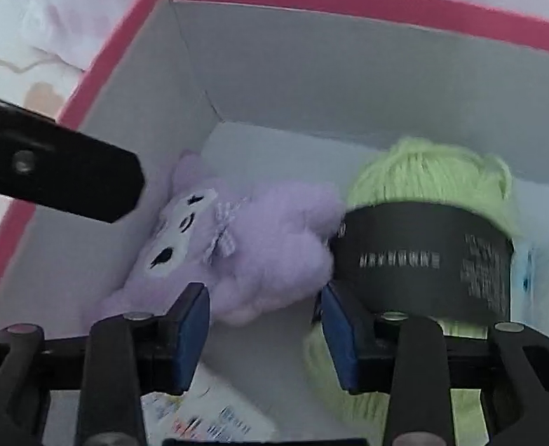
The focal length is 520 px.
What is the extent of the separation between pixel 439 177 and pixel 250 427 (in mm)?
122

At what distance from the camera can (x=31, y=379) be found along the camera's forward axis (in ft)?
0.26

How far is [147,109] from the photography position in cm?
21.8

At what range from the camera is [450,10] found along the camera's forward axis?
0.564ft

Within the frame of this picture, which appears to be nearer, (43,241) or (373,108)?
(43,241)

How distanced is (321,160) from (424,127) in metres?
0.06

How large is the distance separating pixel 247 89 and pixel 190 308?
167mm

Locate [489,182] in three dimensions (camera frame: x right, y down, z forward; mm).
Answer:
(82, -14, 186)

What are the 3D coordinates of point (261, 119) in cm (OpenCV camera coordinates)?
(-0.7, -5.6, 27.7)

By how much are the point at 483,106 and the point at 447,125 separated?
2.3 centimetres

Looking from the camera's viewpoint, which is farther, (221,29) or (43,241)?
(221,29)

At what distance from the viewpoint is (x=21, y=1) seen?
35.7 cm

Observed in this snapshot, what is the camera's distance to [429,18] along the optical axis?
178mm

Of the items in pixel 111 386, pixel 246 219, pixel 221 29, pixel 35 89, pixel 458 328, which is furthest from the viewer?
pixel 35 89

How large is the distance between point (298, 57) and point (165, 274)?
110 millimetres

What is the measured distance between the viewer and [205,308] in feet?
0.42

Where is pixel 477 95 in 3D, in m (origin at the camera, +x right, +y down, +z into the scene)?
(0.087, -0.053, 0.206)

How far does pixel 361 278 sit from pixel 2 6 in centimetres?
36.7

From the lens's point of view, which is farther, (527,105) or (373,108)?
(373,108)

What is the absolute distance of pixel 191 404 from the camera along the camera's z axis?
0.670 feet

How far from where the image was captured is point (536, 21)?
161mm

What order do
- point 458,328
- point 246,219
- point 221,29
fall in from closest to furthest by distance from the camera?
point 458,328 → point 246,219 → point 221,29

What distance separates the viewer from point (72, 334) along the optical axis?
199 millimetres
